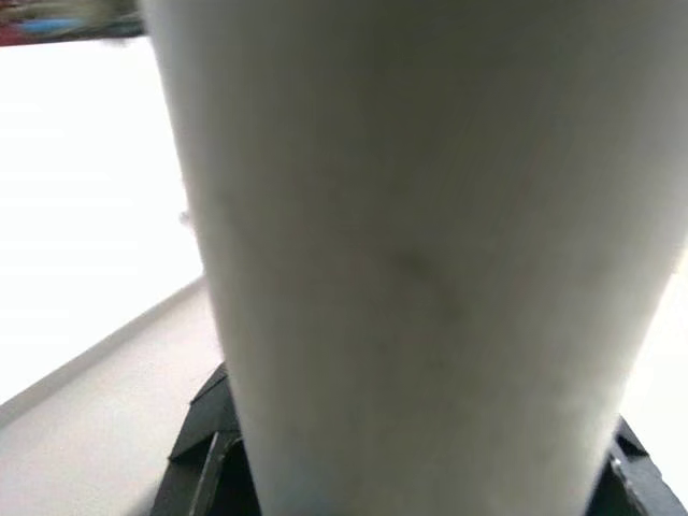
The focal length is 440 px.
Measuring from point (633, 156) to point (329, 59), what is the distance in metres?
0.029

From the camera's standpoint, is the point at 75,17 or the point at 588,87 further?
the point at 75,17

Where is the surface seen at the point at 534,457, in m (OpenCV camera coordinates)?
(0.023, 0.025, 0.051)

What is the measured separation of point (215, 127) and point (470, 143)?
0.077 ft

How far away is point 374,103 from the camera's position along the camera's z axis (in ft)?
0.120

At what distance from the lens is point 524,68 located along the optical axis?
36mm

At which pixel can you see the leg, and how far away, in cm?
(409, 269), 4.0 cm

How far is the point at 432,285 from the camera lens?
0.041 metres

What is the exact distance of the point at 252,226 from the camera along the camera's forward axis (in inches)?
1.68

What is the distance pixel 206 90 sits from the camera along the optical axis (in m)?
0.040

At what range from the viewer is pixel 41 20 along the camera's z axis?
0.869 m

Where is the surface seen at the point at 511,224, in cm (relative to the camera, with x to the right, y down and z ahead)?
(1.6, -0.3, 4.0)

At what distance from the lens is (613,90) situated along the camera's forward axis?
1.45 inches

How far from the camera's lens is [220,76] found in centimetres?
3.9

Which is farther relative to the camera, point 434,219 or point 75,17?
point 75,17

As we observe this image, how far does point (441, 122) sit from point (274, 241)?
0.061ft
